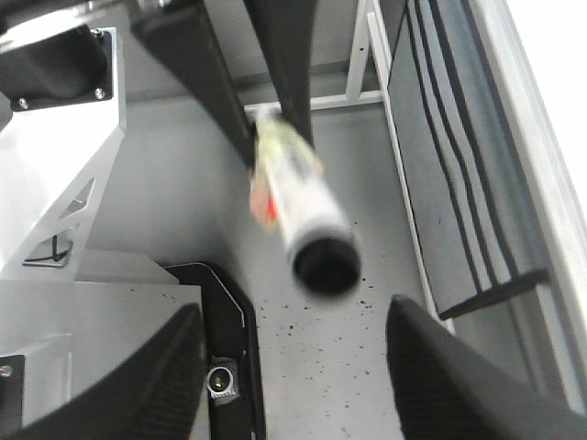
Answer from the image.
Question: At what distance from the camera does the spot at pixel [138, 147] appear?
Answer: 1226 millimetres

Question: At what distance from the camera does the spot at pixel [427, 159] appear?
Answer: 583 millimetres

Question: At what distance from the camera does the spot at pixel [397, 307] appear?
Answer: 109 millimetres

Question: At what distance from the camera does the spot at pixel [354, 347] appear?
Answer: 1030 millimetres

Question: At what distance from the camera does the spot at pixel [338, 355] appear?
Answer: 1026 millimetres

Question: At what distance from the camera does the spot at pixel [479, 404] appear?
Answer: 69 millimetres

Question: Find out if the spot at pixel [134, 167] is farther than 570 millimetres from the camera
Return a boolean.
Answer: True

